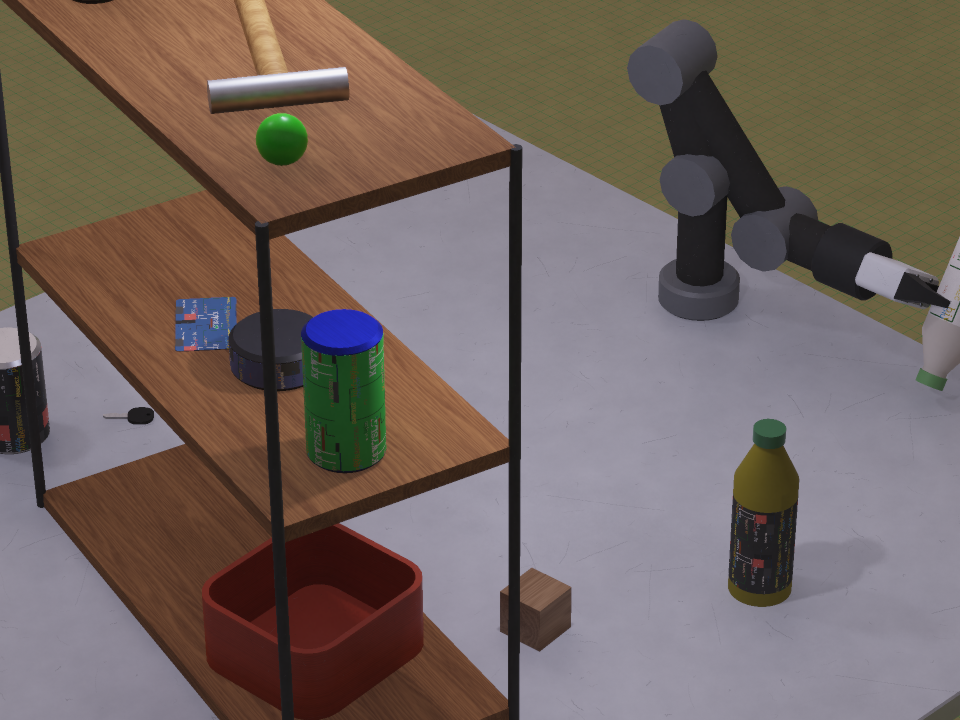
The bin seen at x=330, y=619 appears at a camera distance of 258 centimeters.
The key seen at x=134, y=416 appears at a camera distance of 289 centimeters.
The point at x=185, y=434 appears at a camera distance of 235 centimeters.
The cube seen at x=539, y=609 appears at a camera distance of 255 centimeters.
